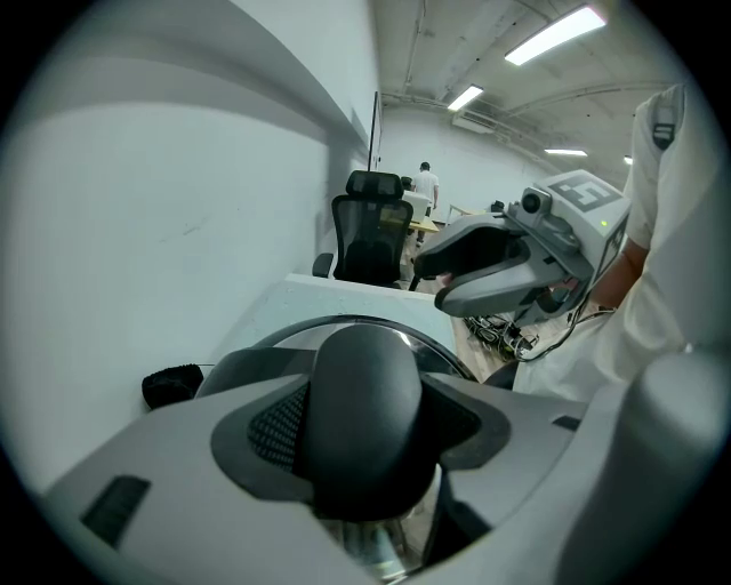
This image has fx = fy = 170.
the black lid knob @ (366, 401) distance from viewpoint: 3.4 inches
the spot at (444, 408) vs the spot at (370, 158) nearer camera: The spot at (444, 408)
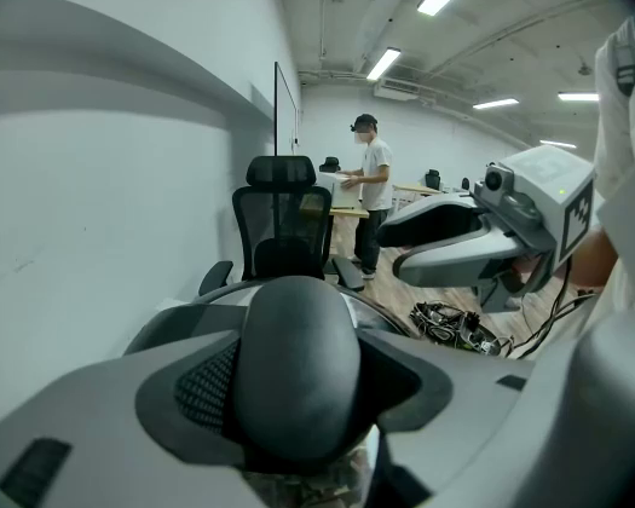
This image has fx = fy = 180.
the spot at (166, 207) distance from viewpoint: 20.2 inches
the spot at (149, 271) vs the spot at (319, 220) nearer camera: The spot at (149, 271)
